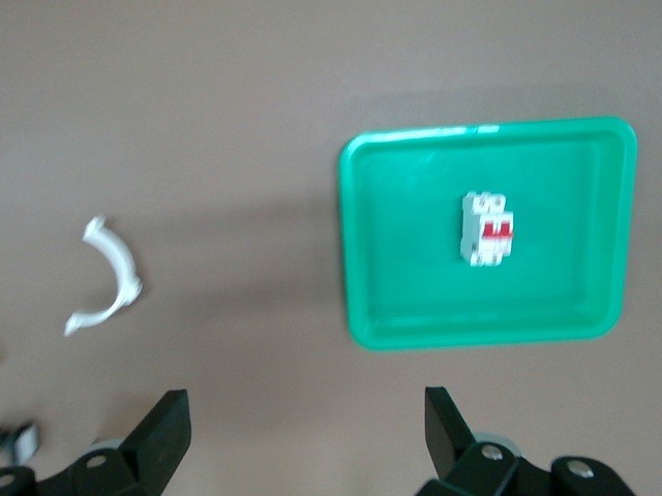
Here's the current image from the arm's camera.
narrower than 70 cm, the green tray near x=392, y=310?
Answer:
Yes.
In this picture, how far from the camera is the green tray near x=392, y=310, in centimeters? No need to be exact.
Answer:
Around 52 cm.
